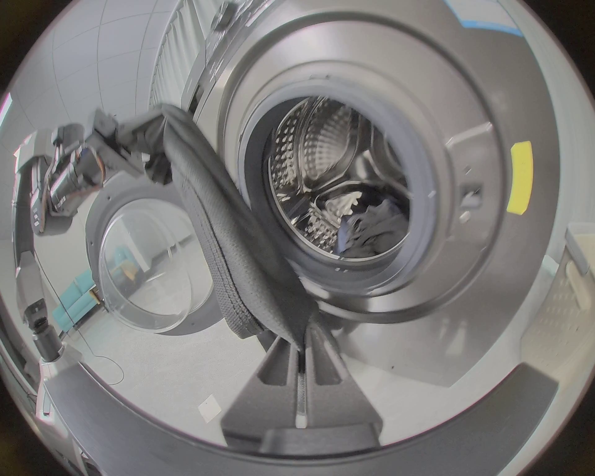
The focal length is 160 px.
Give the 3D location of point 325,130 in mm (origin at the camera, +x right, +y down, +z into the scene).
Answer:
(85, -327, 436)

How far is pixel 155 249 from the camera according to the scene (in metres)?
0.28

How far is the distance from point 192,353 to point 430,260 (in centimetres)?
92.6

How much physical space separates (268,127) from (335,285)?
29.4 cm

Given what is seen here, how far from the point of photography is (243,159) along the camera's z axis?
0.852 feet

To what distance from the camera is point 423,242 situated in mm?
143

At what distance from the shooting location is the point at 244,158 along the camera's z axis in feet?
0.85

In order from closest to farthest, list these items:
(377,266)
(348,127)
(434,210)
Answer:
(434,210) → (377,266) → (348,127)

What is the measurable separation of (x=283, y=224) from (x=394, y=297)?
278 millimetres

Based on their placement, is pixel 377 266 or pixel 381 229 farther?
pixel 381 229

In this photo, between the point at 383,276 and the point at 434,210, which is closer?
the point at 434,210

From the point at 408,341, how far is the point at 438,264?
0.18 meters

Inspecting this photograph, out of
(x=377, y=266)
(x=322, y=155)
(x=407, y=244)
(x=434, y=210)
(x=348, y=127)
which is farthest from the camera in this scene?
(x=322, y=155)

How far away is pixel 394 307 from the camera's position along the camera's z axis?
0.684 feet

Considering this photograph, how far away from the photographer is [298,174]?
0.56 metres

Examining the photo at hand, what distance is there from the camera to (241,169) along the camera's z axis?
0.28 metres

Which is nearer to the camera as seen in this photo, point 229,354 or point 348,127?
point 348,127

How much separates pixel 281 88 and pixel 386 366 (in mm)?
579

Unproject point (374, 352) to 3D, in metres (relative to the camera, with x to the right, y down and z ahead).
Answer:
(0.178, 0.271, 0.306)

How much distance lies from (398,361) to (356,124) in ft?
1.92

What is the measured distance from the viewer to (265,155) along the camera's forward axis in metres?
0.29

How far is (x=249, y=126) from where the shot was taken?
0.688 feet

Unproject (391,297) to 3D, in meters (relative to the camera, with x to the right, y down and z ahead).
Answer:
(0.134, 0.086, 0.205)
